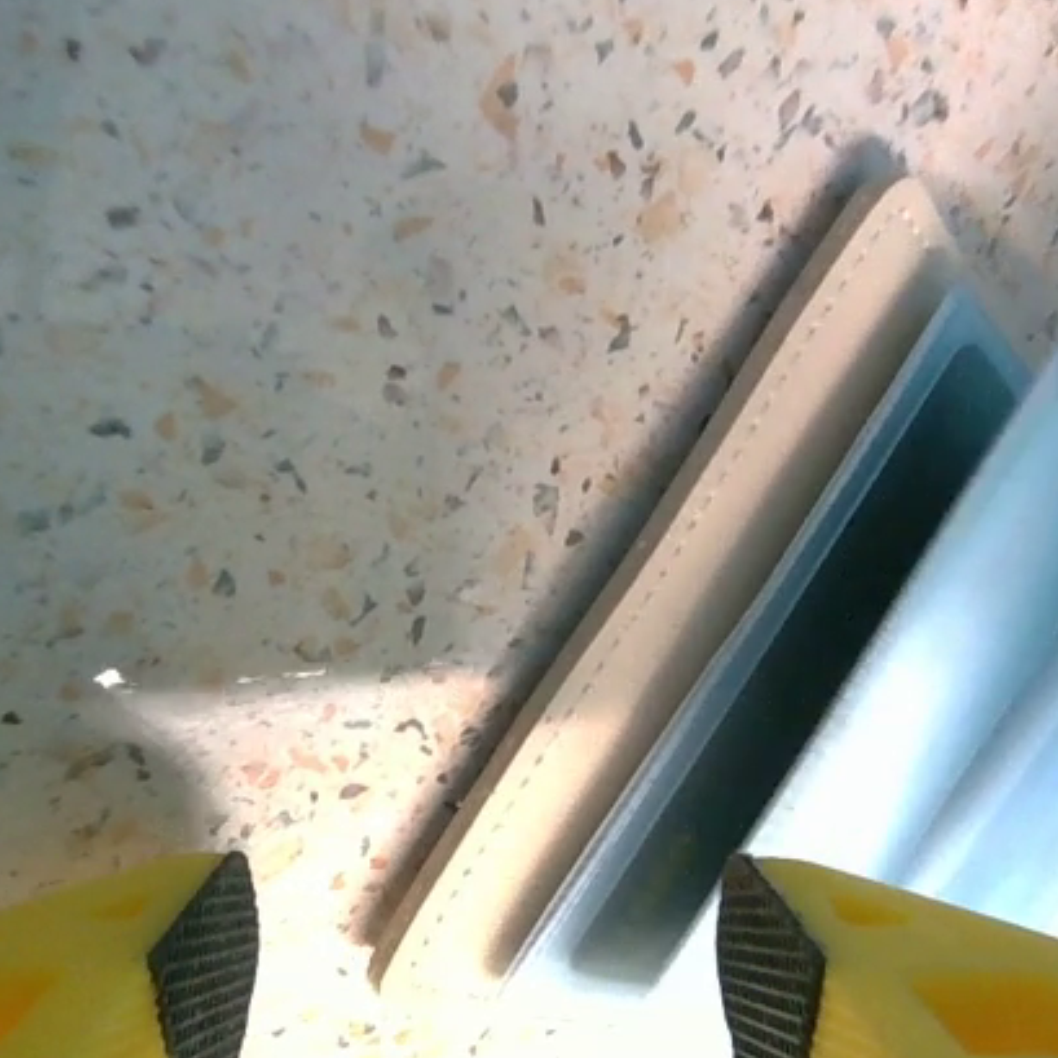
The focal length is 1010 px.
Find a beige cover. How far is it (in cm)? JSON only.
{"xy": [883, 267], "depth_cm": 11.1}
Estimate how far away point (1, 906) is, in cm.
8.8
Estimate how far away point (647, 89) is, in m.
0.090
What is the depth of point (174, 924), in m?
0.074
